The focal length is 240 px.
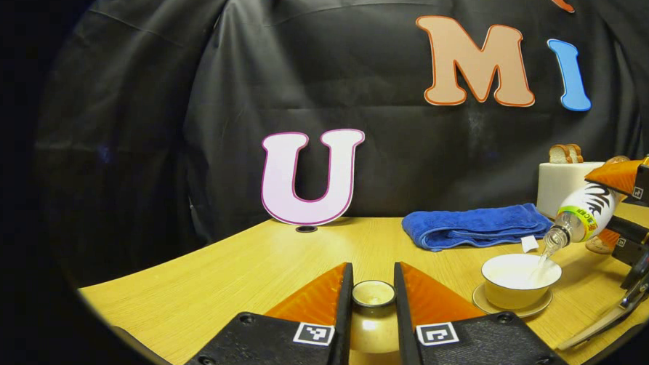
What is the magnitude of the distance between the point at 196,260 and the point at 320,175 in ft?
1.500

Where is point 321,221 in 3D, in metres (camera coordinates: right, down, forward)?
(-0.010, 0.119, 0.623)

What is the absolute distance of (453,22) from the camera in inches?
17.08

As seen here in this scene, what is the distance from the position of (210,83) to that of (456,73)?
79.6 centimetres

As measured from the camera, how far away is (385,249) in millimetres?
419

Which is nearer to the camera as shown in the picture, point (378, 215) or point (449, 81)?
point (449, 81)

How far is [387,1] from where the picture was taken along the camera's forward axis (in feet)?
1.646

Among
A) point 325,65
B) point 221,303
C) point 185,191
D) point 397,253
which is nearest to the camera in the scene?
point 221,303

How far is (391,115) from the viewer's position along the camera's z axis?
1.968 feet

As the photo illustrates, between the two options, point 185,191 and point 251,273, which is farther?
point 185,191

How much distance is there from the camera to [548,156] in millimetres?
459

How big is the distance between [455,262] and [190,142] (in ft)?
2.805

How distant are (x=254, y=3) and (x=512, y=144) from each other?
1.110 m

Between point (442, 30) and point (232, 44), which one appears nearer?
point (442, 30)

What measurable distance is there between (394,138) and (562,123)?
583 mm

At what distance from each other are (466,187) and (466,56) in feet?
1.419

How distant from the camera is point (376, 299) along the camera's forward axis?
0.105m

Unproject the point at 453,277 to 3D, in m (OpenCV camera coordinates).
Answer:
(0.175, 0.163, 0.273)

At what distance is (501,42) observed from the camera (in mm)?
411

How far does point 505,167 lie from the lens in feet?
1.711

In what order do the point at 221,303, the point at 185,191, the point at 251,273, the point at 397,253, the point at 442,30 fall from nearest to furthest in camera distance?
the point at 221,303, the point at 251,273, the point at 397,253, the point at 442,30, the point at 185,191

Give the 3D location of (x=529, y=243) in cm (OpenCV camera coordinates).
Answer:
(36.7, 14.6, 29.3)

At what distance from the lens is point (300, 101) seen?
2.258ft
